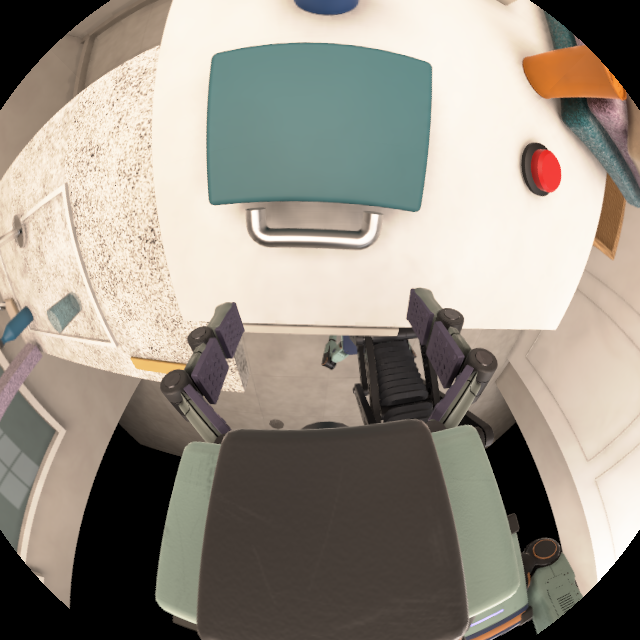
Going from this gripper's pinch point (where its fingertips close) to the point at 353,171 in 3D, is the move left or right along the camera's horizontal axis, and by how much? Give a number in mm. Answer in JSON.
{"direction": "right", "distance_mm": 20}

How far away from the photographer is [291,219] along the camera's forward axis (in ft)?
0.659

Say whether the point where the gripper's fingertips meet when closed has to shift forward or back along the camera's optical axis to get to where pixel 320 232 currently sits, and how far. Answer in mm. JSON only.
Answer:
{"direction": "forward", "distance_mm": 25}

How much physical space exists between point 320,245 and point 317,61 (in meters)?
0.143

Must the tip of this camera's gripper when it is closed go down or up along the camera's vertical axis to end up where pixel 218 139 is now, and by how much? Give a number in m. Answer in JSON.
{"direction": "up", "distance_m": 0.118}

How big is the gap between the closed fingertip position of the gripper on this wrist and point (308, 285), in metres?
0.108

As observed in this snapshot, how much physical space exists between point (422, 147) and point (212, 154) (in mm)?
147

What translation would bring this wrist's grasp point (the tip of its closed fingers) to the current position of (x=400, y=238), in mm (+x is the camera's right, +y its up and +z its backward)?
(78, 75, -72)

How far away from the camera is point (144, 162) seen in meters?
0.210

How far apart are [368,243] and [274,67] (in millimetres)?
153

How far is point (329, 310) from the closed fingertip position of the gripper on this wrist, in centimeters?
12.2

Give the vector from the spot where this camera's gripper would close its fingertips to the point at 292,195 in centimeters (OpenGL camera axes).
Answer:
(-2.1, 7.9, -0.2)

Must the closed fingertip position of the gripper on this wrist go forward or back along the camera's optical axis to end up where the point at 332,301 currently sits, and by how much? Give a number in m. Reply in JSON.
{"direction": "forward", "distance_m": 0.114}

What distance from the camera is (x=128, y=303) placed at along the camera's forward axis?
34.9cm

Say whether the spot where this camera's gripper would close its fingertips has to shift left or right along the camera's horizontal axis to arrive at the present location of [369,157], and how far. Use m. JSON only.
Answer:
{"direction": "right", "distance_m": 0.031}

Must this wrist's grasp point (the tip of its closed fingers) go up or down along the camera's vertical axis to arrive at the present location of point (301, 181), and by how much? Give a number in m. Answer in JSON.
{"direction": "up", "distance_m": 0.087}

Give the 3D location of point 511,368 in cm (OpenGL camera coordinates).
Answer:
(176.1, -44.6, -157.3)

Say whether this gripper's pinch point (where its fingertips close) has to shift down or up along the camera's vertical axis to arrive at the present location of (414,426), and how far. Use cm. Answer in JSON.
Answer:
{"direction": "down", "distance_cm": 2.2}

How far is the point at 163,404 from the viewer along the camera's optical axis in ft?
6.293

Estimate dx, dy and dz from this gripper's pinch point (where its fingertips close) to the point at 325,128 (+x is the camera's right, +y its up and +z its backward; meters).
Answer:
(0.001, 0.118, 0.026)
